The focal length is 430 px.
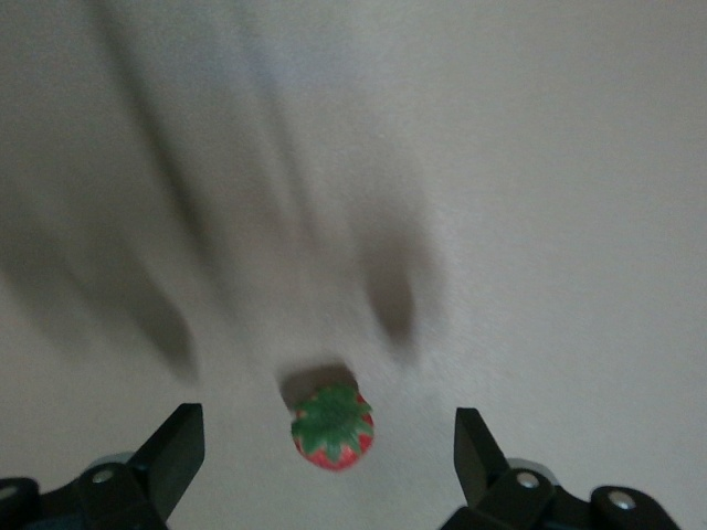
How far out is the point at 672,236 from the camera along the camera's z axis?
0.174 meters

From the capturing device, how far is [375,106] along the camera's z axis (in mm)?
146

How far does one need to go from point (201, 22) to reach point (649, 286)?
197 mm

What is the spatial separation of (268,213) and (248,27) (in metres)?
0.060

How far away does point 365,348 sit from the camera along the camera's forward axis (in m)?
0.174

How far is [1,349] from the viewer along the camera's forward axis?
0.515 ft

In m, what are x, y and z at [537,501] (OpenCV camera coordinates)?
(0.041, 0.053, 0.097)

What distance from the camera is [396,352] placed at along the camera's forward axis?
0.176m

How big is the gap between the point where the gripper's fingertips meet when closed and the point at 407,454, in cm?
4.8

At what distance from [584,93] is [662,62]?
0.096ft

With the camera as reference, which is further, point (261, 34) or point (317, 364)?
point (317, 364)

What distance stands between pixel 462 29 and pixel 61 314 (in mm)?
173

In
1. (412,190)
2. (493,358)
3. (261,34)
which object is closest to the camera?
(261,34)

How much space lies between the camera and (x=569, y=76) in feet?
0.491

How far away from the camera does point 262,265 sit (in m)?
0.158

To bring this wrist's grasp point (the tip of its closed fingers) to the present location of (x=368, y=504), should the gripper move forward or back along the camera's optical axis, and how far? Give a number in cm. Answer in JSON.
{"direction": "forward", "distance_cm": 3.4}

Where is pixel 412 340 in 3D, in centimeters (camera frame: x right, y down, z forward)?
(2.3, 2.9, 17.5)

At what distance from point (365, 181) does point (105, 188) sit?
0.291 ft

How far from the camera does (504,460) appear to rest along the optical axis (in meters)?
0.116

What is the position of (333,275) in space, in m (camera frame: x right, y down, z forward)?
(-0.009, 0.002, 0.163)

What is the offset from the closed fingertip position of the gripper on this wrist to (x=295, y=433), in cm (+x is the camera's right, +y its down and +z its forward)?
(-1.4, 0.2, 0.2)

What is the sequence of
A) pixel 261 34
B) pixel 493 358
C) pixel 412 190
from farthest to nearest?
pixel 493 358 > pixel 412 190 > pixel 261 34

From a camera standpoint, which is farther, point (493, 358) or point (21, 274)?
point (493, 358)

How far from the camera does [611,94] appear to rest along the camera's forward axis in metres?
0.153

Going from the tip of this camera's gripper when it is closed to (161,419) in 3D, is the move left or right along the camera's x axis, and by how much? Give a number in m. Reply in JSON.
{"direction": "left", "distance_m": 0.069}

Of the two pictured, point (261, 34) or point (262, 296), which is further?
point (262, 296)

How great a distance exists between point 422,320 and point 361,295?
0.090 feet
